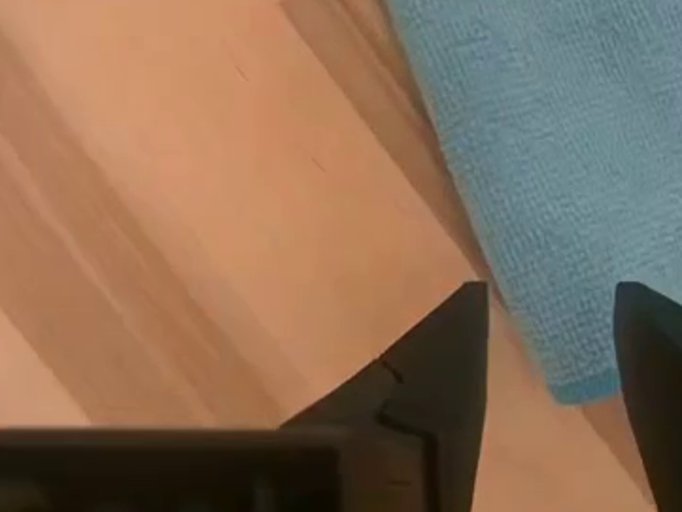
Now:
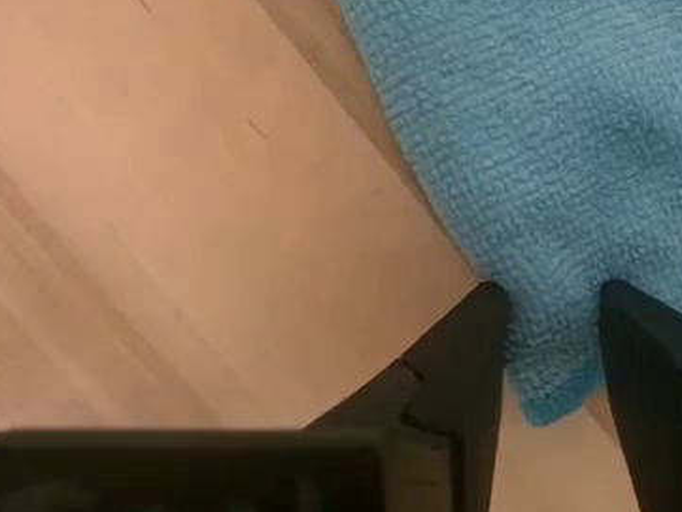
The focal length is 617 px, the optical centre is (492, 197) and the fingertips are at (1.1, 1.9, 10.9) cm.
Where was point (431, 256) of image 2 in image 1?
[448, 267]
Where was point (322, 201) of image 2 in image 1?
[366, 223]
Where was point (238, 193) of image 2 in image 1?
[302, 215]
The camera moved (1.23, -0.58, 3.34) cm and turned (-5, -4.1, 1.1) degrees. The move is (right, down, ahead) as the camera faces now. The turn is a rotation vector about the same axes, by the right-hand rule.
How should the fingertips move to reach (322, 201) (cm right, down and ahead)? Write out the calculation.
In image 1: (366, 223)
Lens distortion: small
Corrected for the turn = (366, 223) rotated by (5, 4.1, -1.1) degrees = (411, 171)
Parallax in x = 411 - 322 = 89 px
Pixels from centre = 411 - 492 = -81 px
Depth = (focal length * move right - pixels from centre * move ahead) / parallax = (617 * 1.23 - (-81) * 3.34) / 89 = (758.91 - (-270.54)) / 89 = 1029.45 / 89 = 11.6 cm
Right of the camera = (x - centre x) * depth / focal length = (322 - 492) * 11.6 / 617 = -3.2 cm
Down from the camera = (y - centre y) * depth / focal length = (201 - 197) * 11.6 / 617 = 0.1 cm
From the fingertips = (right, down, depth) - fingertips = (-3.2, 0.1, 11.6) - (1.1, 1.9, 10.9) = (-4.3, -1.8, 0.7) cm
Is that point where the fingertips would close? maybe
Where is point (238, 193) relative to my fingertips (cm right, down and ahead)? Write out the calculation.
In image 1: (302, 215)
Lens distortion: small
Corrected for the turn = (302, 215) rotated by (5, 4.1, -1.1) degrees = (349, 164)
Parallax in x = 349 - 238 = 111 px
Pixels from centre = 349 - 492 = -143 px
Depth = (focal length * move right - pixels from centre * move ahead) / parallax = (617 * 1.23 - (-143) * 3.34) / 111 = (758.91 - (-477.62)) / 111 = 1236.53 / 111 = 11.1 cm
Right of the camera = (x - centre x) * depth / focal length = (238 - 492) * 11.1 / 617 = -4.6 cm
Down from the camera = (y - centre y) * depth / focal length = (193 - 197) * 11.1 / 617 = -0.1 cm
From the fingertips = (right, down, depth) - fingertips = (-4.6, -0.1, 11.1) - (1.1, 1.9, 10.9) = (-5.7, -2.0, 0.2) cm
Is that point where the fingertips would close? no
